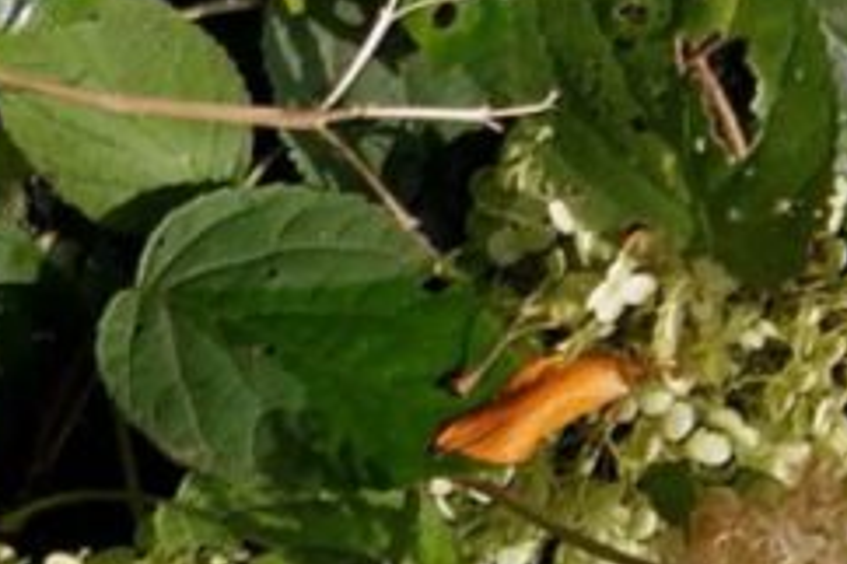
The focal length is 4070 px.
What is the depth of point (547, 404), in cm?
69.8
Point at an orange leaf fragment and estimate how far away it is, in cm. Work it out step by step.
Position in the image: (537, 408)
Edge pixels: (442, 450), (631, 362)
Size in the image = √((631 − 442)² + (450 − 362)²) = 208 px
Actual size ≈ 3.6 cm
Distance = focal length × actual size ÷ size in the image = 4070 × 3.6 ÷ 208 = 70.4 cm
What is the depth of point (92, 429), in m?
0.75
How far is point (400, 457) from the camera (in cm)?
68.8
